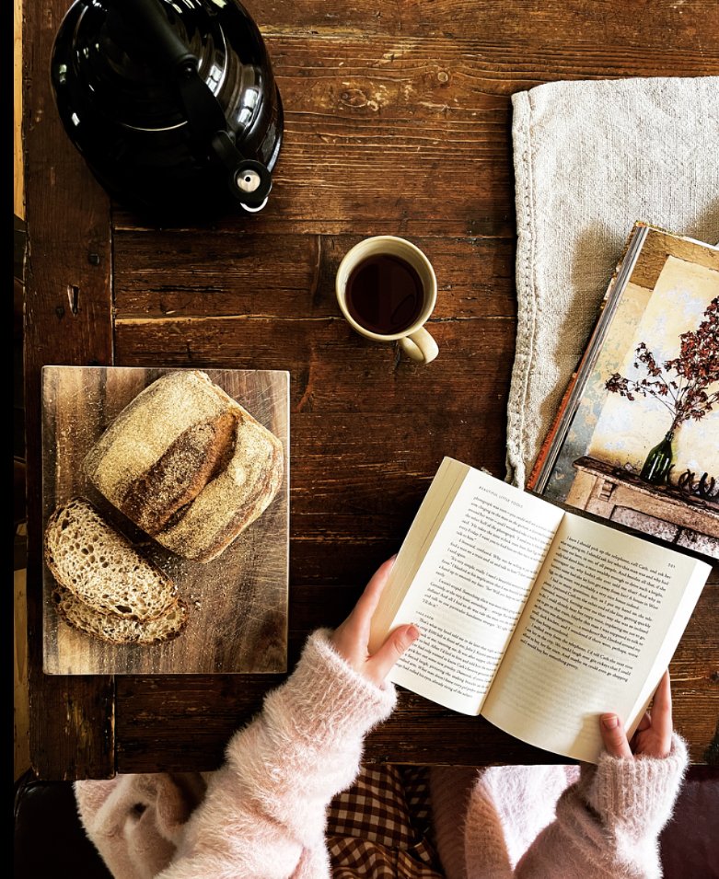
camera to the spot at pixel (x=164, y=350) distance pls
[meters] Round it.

0.80 meters

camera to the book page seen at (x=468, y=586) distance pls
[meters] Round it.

0.80 meters

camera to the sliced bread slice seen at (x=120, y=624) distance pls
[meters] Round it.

0.78 meters

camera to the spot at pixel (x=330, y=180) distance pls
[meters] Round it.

0.81 meters

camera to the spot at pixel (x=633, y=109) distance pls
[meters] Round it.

0.82 meters

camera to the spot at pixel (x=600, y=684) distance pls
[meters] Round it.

0.80 meters

